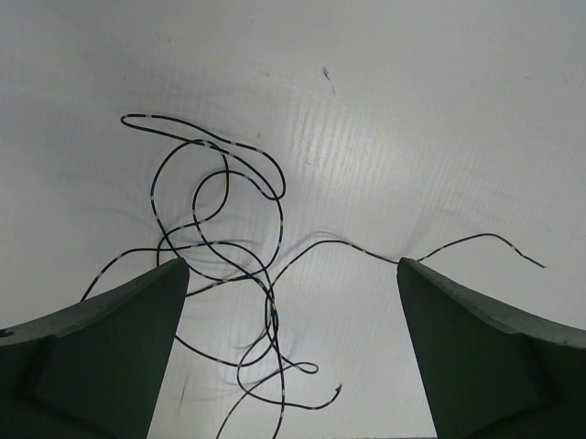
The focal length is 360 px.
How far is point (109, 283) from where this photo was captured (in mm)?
214

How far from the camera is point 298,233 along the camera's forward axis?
23.0 cm

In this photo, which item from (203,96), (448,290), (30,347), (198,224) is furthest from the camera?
(198,224)

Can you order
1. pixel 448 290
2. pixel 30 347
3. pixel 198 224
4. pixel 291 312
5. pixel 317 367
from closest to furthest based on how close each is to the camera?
pixel 30 347 → pixel 448 290 → pixel 198 224 → pixel 291 312 → pixel 317 367

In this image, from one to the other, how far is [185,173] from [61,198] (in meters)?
0.067

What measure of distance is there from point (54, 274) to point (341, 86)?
19.8 cm

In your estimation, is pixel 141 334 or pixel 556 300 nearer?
pixel 141 334

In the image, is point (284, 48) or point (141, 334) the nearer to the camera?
point (141, 334)

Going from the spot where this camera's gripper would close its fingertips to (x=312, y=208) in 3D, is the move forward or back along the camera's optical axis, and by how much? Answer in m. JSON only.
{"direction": "forward", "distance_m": 0.077}

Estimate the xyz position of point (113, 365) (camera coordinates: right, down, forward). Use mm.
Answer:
(-46, 36, 90)

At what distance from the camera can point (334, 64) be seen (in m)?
0.201

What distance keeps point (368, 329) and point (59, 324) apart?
22.5 centimetres

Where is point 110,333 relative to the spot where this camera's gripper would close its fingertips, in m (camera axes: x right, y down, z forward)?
(-0.044, 0.010, -0.061)

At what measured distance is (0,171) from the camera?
0.183m

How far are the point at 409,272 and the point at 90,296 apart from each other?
0.186 meters

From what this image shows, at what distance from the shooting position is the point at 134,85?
0.183m

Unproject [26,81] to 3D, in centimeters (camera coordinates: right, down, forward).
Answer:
(-13.1, -7.0, 17.2)

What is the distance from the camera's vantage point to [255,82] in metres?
0.195

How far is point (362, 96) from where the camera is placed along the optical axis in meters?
0.211

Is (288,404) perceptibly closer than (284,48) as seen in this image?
No

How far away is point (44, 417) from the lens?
0.068 metres

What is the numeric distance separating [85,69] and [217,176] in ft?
0.273

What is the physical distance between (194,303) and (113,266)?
0.177 feet

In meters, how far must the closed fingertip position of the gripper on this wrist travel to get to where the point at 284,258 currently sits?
0.085

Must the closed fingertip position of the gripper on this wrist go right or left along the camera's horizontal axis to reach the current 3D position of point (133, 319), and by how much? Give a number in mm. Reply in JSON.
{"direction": "left", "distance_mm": 44}

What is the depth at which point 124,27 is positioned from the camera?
0.174 metres

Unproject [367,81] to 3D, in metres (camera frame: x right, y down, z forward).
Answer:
(0.042, -0.084, 0.208)
